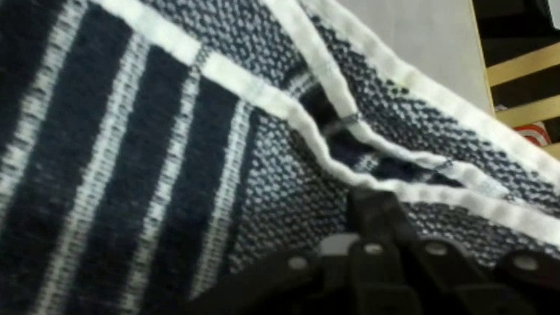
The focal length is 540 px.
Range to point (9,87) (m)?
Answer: 0.132 m
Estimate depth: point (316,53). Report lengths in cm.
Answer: 18.1 cm
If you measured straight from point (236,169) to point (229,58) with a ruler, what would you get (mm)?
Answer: 36 mm
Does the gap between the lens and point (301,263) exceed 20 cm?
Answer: no
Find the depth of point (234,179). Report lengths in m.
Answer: 0.171 m
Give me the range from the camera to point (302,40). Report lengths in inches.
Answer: 7.1 in
